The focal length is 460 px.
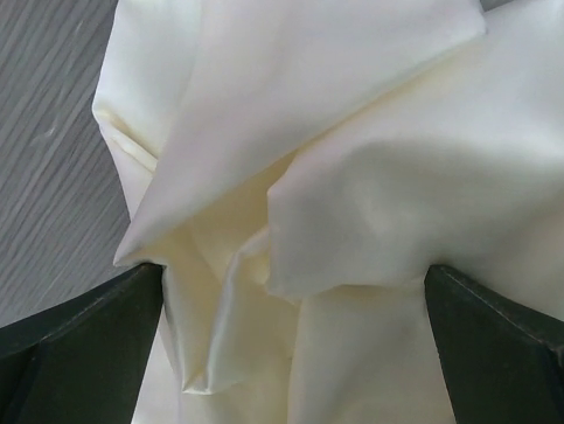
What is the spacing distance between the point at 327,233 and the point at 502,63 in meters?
0.061

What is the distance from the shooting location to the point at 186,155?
13.4cm

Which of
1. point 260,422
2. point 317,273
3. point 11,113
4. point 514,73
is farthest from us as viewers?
point 11,113

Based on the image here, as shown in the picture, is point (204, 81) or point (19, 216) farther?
point (19, 216)

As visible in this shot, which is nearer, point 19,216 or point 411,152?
point 411,152

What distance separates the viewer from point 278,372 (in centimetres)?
15.2

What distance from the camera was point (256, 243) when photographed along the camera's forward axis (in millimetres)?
140

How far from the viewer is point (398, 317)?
5.24 inches

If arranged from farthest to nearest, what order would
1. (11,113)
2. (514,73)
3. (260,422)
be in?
(11,113), (260,422), (514,73)

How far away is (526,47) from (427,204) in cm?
4.5

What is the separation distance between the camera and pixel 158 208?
13.0 cm

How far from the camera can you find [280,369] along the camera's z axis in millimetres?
153

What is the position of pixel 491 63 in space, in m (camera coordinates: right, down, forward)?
(0.052, -0.037, 0.111)

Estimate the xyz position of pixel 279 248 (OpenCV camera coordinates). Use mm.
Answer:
(-1, 10, 130)

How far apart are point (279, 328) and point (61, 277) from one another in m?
0.104

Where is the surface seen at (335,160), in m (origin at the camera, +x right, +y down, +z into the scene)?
(0.014, -0.013, 0.117)

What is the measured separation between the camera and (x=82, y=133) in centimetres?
17.5

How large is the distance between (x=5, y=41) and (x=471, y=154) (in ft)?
0.547

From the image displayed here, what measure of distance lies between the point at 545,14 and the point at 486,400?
0.093 metres

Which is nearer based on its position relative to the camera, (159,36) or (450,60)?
(450,60)

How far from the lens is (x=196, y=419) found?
0.506ft

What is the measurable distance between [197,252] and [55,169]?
0.255ft

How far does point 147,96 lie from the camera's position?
0.158 meters
